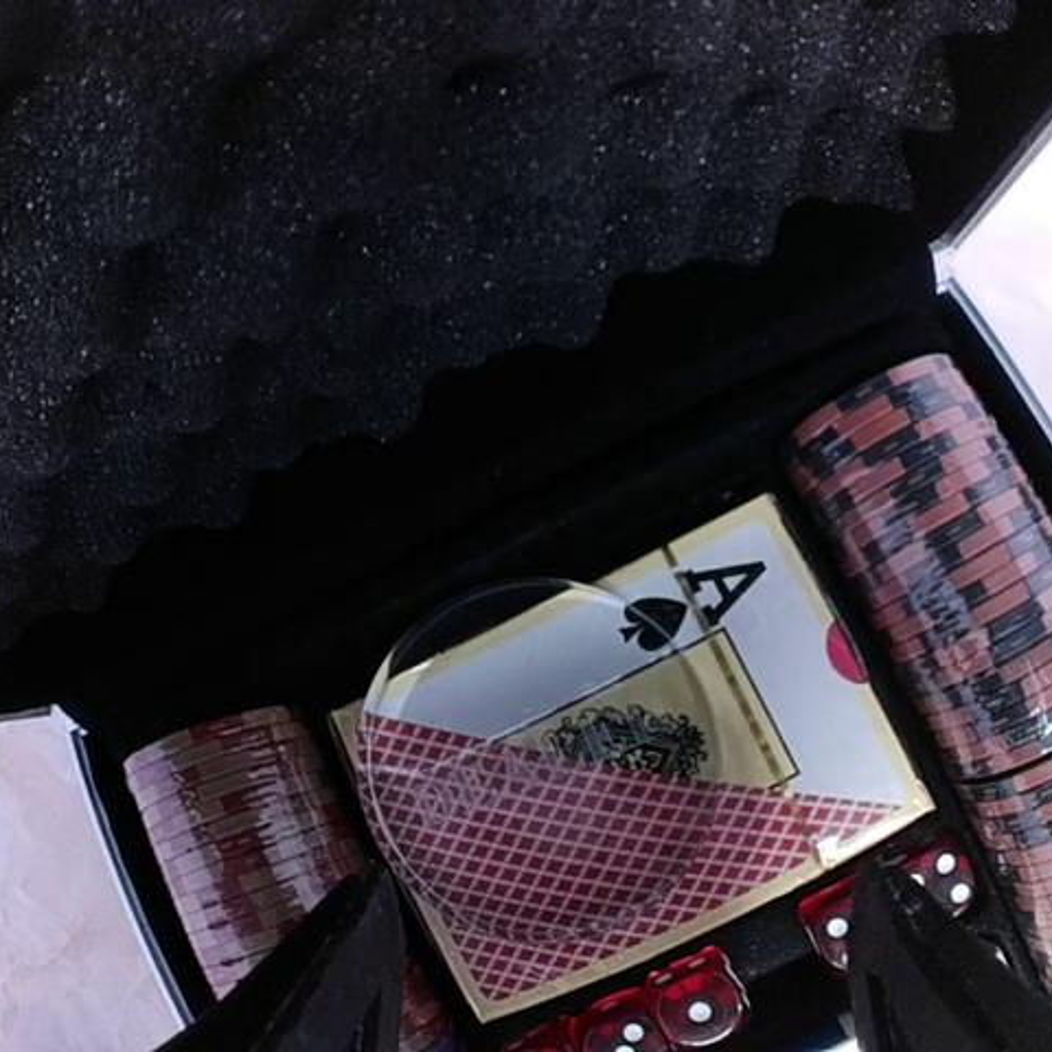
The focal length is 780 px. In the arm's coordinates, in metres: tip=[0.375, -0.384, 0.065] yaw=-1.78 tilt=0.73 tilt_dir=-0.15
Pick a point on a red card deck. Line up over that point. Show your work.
Red card deck: at (632, 844)
Spot straight below the gripper: (630, 875)
Gap right in the picture ≈ 0.000 m
Gap up in the picture ≈ 0.006 m
Picture right, in the arm's axes = (cos(yaw), sin(yaw)) = (cos(-1.78), sin(-1.78)) = (-0.208, -0.978)
Picture up, in the arm's axes = (-sin(yaw), cos(yaw)) = (0.978, -0.208)
Move = gap right * picture right + gap up * picture up = 0.000 * (-0.208, -0.978) + 0.006 * (0.978, -0.208) = (0.006, -0.001) m
Goal = tip + move = (0.375, -0.384) + (0.006, -0.001) = (0.381, -0.385) m
Distance to move = sqrt(0.006^2 + (-0.001)^2) = 0.006 m
Lined up to begin with (within 0.02 m)? 0.006 < 0.02, so yes
